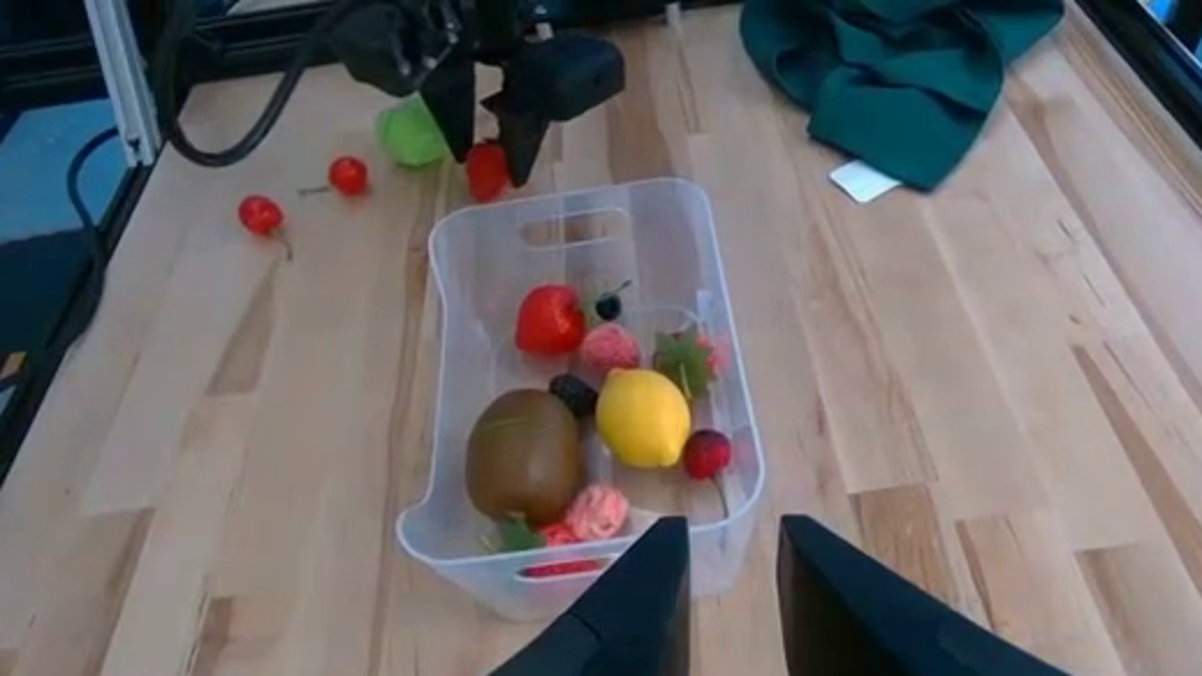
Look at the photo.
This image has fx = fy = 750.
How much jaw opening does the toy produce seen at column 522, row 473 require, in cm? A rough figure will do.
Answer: I'd estimate 5 centimeters.
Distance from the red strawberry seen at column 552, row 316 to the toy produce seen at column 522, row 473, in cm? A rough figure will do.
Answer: Around 11 centimeters, point to point.
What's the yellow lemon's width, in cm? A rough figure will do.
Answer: 4 centimeters wide.
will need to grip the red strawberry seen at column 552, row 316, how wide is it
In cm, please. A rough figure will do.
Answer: Looks like 4 centimeters.
